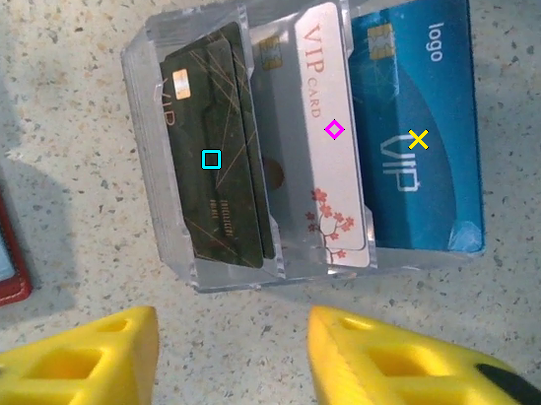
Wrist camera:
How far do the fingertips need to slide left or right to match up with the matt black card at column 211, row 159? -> Left 0.8 cm
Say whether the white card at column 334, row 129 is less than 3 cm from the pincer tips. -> No
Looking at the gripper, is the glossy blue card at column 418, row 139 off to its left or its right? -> Right
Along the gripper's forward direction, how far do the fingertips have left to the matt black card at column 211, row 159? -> ~6.9 cm
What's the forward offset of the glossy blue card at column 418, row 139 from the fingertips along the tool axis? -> ~5.8 cm
